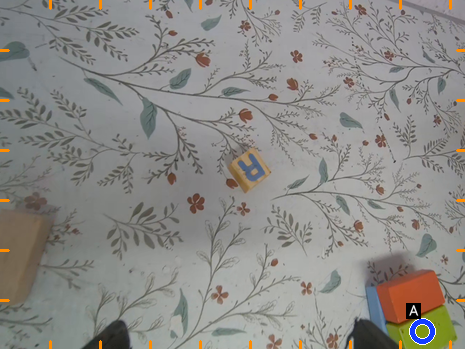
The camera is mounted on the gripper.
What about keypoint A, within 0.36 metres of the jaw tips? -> Yes
